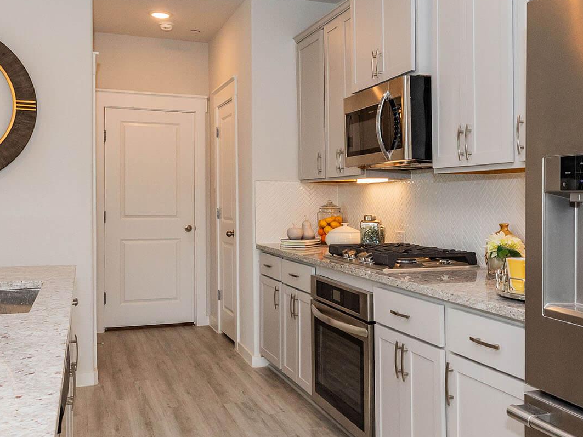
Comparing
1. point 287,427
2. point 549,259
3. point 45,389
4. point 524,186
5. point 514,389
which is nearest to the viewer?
point 45,389

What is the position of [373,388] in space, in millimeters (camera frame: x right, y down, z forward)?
(355, 729, 2819)

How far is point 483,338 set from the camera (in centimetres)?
201

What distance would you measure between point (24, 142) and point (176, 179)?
2.18m

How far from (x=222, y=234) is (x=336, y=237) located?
1.87 metres

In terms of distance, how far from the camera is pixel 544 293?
1.53 meters

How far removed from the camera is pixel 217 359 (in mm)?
4874

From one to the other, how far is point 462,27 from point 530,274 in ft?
4.62

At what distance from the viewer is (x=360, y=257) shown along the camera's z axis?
3180 millimetres

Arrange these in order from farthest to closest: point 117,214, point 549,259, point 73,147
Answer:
1. point 117,214
2. point 73,147
3. point 549,259

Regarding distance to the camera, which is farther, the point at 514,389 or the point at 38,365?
the point at 514,389

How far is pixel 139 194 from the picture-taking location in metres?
5.99

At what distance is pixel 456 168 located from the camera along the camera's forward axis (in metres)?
2.71

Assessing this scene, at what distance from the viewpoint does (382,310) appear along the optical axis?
2.72m

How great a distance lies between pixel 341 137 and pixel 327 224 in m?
0.71

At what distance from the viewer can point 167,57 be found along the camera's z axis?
6000 mm

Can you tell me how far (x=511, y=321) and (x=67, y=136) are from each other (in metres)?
3.10

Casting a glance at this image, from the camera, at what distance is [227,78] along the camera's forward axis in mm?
5253

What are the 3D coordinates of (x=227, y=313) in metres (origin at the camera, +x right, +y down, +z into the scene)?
(-0.51, 0.78, 5.43)

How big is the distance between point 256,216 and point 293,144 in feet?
1.87

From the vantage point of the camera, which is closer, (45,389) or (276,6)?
(45,389)

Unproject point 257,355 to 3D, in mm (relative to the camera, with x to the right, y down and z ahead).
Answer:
(-227, 952, 4614)

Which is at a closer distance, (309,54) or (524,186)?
(524,186)
